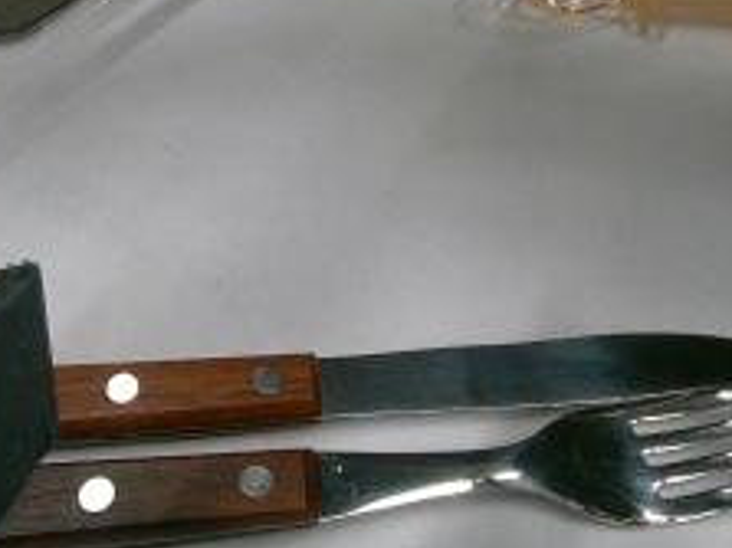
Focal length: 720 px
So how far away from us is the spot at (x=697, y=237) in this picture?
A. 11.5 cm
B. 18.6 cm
B
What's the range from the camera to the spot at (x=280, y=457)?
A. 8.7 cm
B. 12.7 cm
B
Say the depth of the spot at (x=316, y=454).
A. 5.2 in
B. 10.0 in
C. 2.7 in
A
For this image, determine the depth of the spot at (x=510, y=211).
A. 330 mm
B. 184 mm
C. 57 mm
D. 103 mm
B
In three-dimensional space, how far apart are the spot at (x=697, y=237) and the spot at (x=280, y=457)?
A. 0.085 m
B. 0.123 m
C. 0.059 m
B
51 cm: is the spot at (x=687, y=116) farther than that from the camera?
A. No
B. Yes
A
